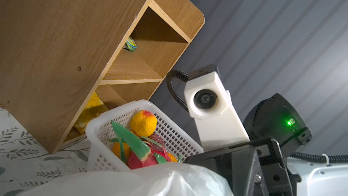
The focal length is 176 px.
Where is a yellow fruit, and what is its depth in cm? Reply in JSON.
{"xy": [143, 122], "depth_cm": 45.0}
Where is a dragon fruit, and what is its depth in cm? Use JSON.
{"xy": [142, 160], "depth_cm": 36.2}
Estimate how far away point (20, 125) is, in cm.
33.6
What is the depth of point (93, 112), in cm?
43.5
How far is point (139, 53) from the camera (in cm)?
59.6
